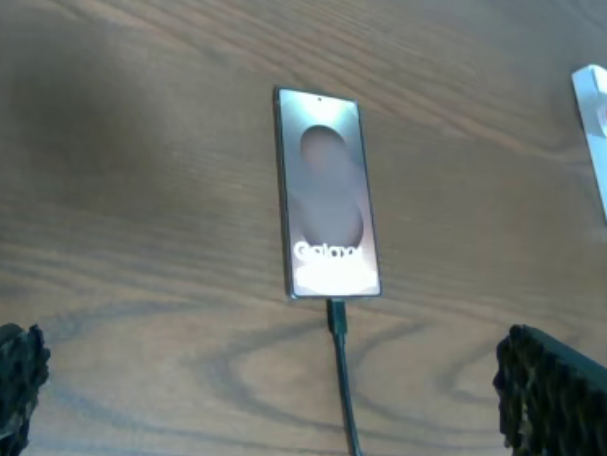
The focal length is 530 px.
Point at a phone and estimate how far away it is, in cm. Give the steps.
Position in the image: (330, 252)
Edges: (319, 95), (334, 297)
Size in pixels = √((334 - 319)² + (297 - 95)²) = 203 px
Actual size ≈ 15.9 cm
Depth = focal length · actual size / size in pixels = 530 · 15.9 / 203 = 41.5 cm
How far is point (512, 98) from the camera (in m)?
0.575
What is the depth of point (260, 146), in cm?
39.0
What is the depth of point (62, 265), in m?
0.298
